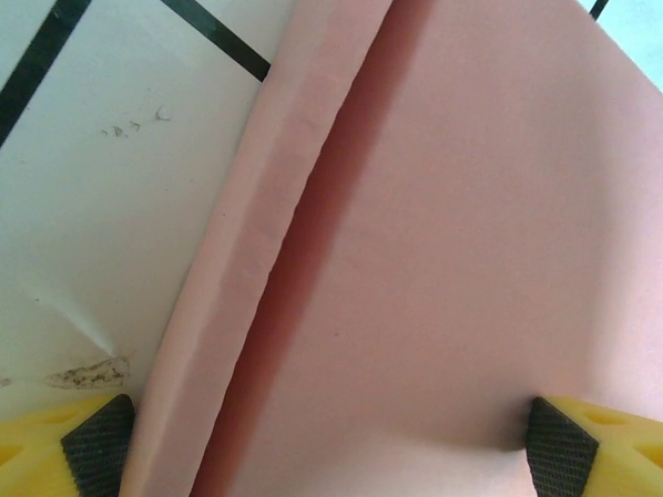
Q: Estimate, in the real 3D scene, the distance from point column 103, row 215 to point column 68, row 203. Report lengths in mm. A rough figure will do. Answer in a sentence.
A: Between point column 103, row 215 and point column 68, row 203, the distance is 6 millimetres.
Q: Is distance camera to point column 105, row 488 smaller than 50 millimetres?
A: no
Q: how far is it point column 105, row 488 to point column 101, row 369
Report lengths in mm. A rough figure will do. Answer in a sentence.
A: The distance separating point column 105, row 488 and point column 101, row 369 is roughly 23 millimetres.
Q: 40 millimetres: is point column 103, row 215 farther than that from the camera?
A: yes
Q: Estimate how far from the lens point column 273, row 100 is. Report lengths in mm. A rough figure will do. Answer in a sentence.
A: In camera coordinates, point column 273, row 100 has a depth of 80 millimetres.
Q: Report the depth value at point column 28, row 159. Report lengths in mm. A rough figure will do. Answer in a sentence.
A: In camera coordinates, point column 28, row 159 has a depth of 73 millimetres.
